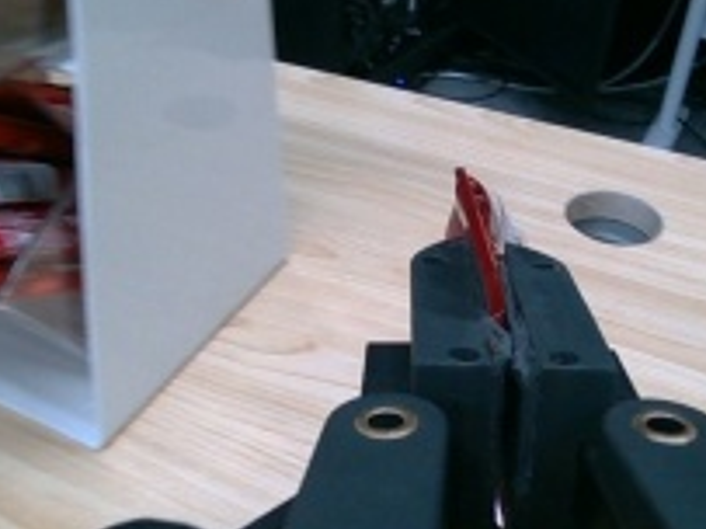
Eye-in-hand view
In terms of distance to the camera, between the spot at pixel (328, 259) and the spot at pixel (617, 133) the larger belongs to the spot at pixel (617, 133).
Looking at the spot at pixel (474, 280) and the spot at pixel (655, 395), the camera sits closer to the spot at pixel (474, 280).
The 3D distance between the spot at pixel (617, 133) and the spot at pixel (457, 57) comes to 47.4 cm.
The spot at pixel (457, 57) is at a depth of 197.7 cm.
Out of the spot at pixel (582, 74) and the spot at pixel (119, 29), closest to the camera is the spot at pixel (119, 29).
As the crow flies, the spot at pixel (655, 395) to the spot at pixel (474, 280) is 21.1 cm.
From the spot at pixel (119, 29) to the spot at pixel (582, 74) it is 152.1 cm.
